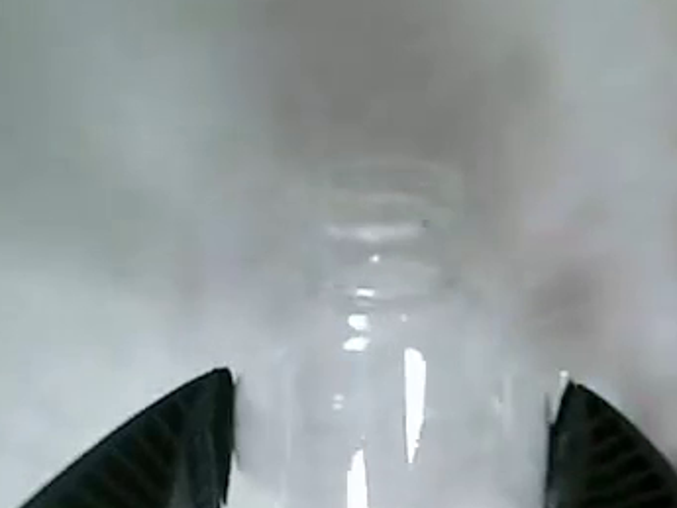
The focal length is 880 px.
The spot at column 30, row 303 is how far from the camera? In centimetres, please.
=> 14.0 cm.
What is the true 3D distance from the spot at column 448, row 30 to the spot at column 79, row 155? In centimetres, please.
=> 5.8 cm.
Find the depth of the spot at column 79, row 155. In centimetres, please.
=> 13.4 cm.
Tell me the distance from the viewpoint to the spot at column 466, row 132. In centimetres, please.
=> 14.2 cm.
I'd like the distance from the camera to the spot at column 104, row 181. In centimetres, please.
=> 13.5 cm.
what is distance of the spot at column 448, row 30 to the camera
In centimetres, please.
=> 13.5 cm.
What is the depth value of the spot at column 171, row 150? In centimetres, please.
=> 13.5 cm.
